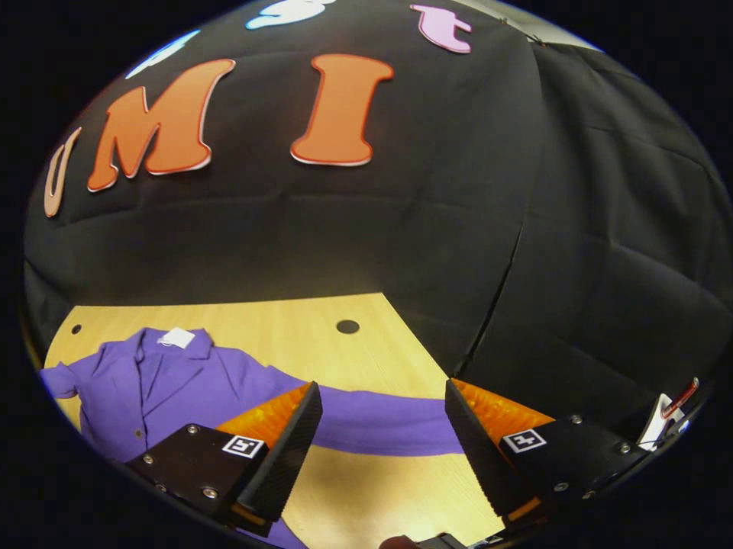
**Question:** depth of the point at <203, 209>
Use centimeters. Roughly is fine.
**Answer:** The depth is 39 centimeters.

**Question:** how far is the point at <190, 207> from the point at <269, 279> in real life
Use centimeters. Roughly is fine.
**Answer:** I get 27 centimeters.

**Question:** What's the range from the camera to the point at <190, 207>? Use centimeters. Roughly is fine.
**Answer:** Looks like 38 centimeters.

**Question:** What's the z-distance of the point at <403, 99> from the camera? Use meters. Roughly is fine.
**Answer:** Maybe 0.36 meters.

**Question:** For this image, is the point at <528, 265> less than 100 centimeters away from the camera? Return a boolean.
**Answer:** true

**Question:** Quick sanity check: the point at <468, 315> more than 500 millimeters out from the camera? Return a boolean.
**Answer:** true

